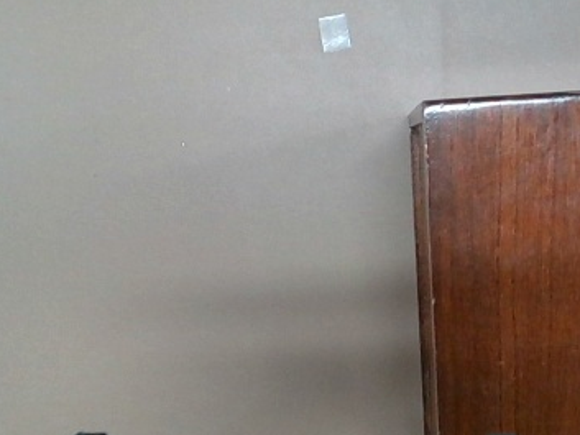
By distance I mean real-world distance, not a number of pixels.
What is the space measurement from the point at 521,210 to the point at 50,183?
430 mm

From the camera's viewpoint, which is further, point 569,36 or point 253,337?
point 253,337

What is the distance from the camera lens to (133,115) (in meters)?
0.58

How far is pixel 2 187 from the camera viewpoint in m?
0.60

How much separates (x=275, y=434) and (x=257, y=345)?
0.285 ft

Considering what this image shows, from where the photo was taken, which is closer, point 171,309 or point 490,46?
point 490,46

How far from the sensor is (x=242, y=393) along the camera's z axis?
0.60 meters

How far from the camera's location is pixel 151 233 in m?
0.59

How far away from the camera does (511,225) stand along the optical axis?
0.34 m

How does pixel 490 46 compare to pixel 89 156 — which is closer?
pixel 490 46

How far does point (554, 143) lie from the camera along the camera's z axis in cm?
33.7

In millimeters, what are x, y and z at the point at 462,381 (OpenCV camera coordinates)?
(99, 94, 358)

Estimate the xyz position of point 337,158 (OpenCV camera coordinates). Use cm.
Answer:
(4.2, -5.2, 55.9)

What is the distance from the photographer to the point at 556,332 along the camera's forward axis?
34.9 cm

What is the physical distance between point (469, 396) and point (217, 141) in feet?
1.05

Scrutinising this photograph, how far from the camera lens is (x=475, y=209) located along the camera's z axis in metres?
0.35

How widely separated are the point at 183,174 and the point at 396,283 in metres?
0.21

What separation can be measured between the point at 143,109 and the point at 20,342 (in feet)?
0.83

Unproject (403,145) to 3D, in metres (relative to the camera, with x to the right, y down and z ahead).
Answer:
(0.099, -0.063, 0.551)

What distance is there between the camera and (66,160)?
1.942 feet

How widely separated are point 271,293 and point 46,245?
0.701 ft
